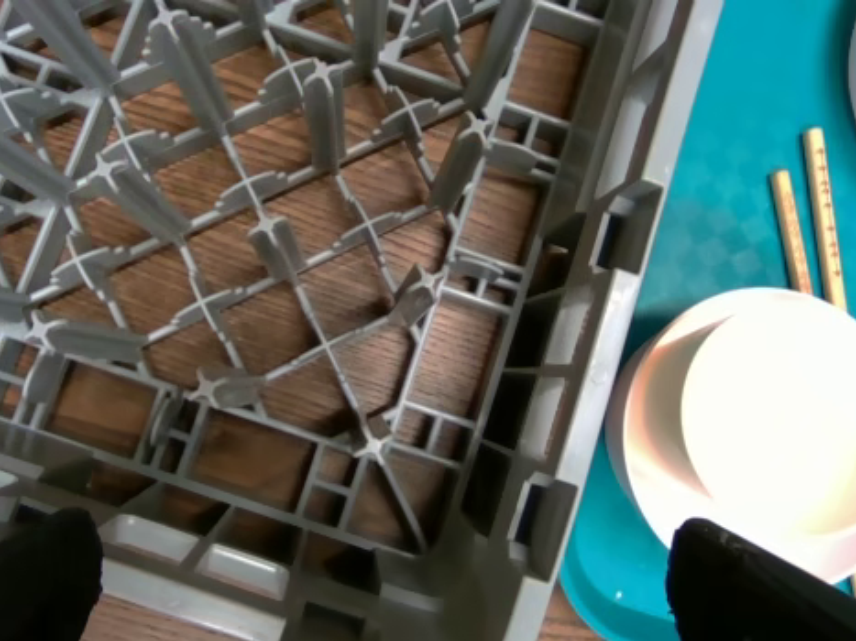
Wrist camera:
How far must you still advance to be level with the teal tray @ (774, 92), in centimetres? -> 24.4
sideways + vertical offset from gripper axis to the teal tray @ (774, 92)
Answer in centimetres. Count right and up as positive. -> 19.2, 5.0
